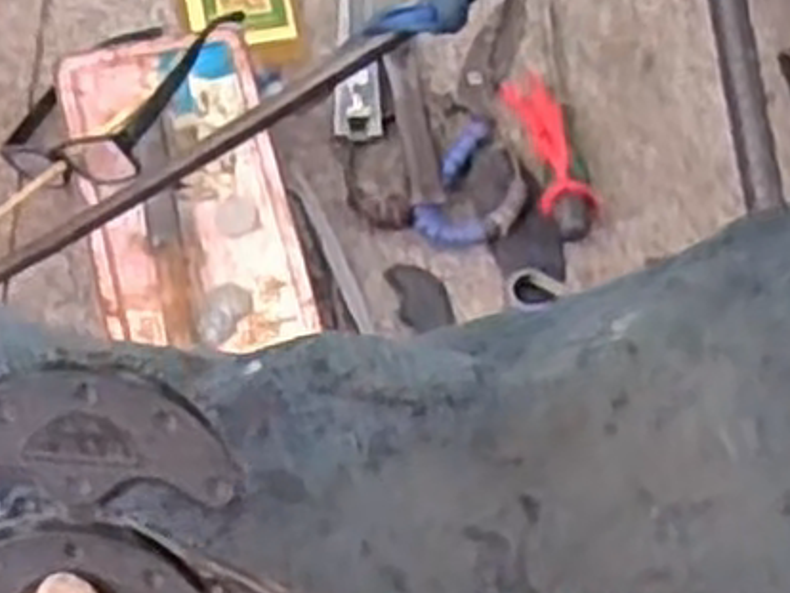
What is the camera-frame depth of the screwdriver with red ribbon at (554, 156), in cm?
84.7
